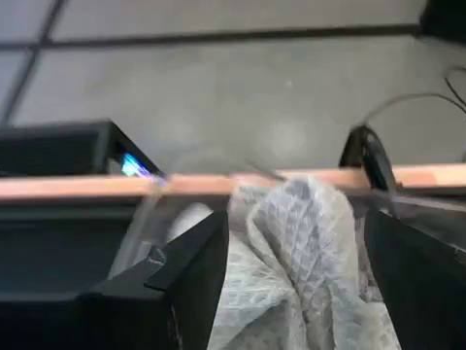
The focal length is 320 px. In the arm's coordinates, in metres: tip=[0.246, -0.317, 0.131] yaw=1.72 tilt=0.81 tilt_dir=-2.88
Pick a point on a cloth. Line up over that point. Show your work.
Cloth: pixel (300, 301)
Spot straight below the gripper: (309, 254)
Offset right in the picture ~ -0.005 m
Offset up in the picture ~ -0.019 m
Picture right, in the arm's axes = (cos(yaw), sin(yaw)) = (cos(1.72), sin(1.72)) = (-0.149, 0.989)
Picture up, in the arm's axes = (-sin(yaw), cos(yaw)) = (-0.989, -0.149)
Move = offset right * picture right + offset up * picture up = -0.005 * (-0.149, 0.989) + (-0.019) * (-0.989, -0.149) = (0.020, -0.002) m
Goal = tip + move = (0.246, -0.317) + (0.020, -0.002) = (0.266, -0.319) m
Distance to move = sqrt(0.020**2 + (-0.002)**2) = 0.02010 m
Lined up to begin with (within 0.02 m)? 0.02010 >= 0.02, so no
